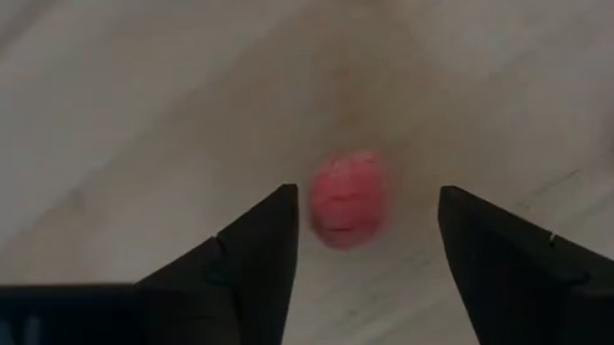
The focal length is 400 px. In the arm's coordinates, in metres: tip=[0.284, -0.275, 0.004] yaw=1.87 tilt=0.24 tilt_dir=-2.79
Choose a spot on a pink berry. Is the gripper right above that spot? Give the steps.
Pink berry: at (349, 199)
Spot straight below the gripper: (369, 206)
Offset right in the image ≈ -0.005 m
Offset up in the image ≈ 0.003 m
Image right, in the arm's axes = (cos(yaw), sin(yaw)) = (cos(1.87), sin(1.87)) = (-0.295, 0.956)
Image up, in the arm's axes = (-sin(yaw), cos(yaw)) = (-0.956, -0.295)
Move = offset right × image right + offset up × image up = -0.005 × (-0.295, 0.956) + 0.003 × (-0.956, -0.295) = (-0.001, -0.006) m
Target = tip + move = (0.284, -0.275) + (-0.001, -0.006) = (0.283, -0.281) m
Distance to move = √((-0.001)² + (-0.006)²) = 0.006 m
Lined up (within 0.02 m)? 0.006 < 0.02, so yes
